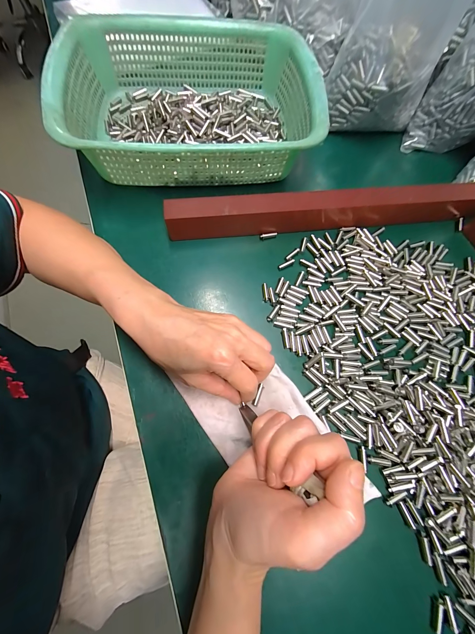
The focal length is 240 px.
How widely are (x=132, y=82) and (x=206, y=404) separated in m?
0.45

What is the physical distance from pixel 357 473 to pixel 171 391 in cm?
16.6

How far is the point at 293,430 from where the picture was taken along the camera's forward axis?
0.504 ft

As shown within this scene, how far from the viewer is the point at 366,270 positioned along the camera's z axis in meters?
0.28

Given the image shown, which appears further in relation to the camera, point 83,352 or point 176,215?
point 83,352

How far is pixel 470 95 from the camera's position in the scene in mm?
298

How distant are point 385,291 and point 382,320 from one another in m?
0.04

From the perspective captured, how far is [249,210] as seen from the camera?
10.38 inches

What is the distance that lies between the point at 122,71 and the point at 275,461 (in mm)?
499

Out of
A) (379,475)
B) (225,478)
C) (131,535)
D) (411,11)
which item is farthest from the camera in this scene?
(411,11)

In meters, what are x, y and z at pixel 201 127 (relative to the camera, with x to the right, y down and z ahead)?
(-0.044, -0.234, 0.298)

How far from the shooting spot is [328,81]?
0.33 metres

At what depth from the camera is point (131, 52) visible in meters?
0.32

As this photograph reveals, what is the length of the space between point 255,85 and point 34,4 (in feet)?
6.63

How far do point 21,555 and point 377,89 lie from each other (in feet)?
1.82

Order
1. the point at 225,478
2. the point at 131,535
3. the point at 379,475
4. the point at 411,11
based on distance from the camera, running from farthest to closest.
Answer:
the point at 411,11
the point at 131,535
the point at 379,475
the point at 225,478

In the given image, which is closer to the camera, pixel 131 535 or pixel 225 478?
pixel 225 478

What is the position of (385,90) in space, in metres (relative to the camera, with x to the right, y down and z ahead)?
(0.182, -0.279, 0.299)

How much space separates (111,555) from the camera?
25.9 cm

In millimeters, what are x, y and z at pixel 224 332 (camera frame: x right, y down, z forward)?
(-10, 12, 186)

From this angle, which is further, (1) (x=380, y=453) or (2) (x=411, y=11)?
(2) (x=411, y=11)

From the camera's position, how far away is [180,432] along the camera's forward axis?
0.720 feet

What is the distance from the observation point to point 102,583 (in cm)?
26.7
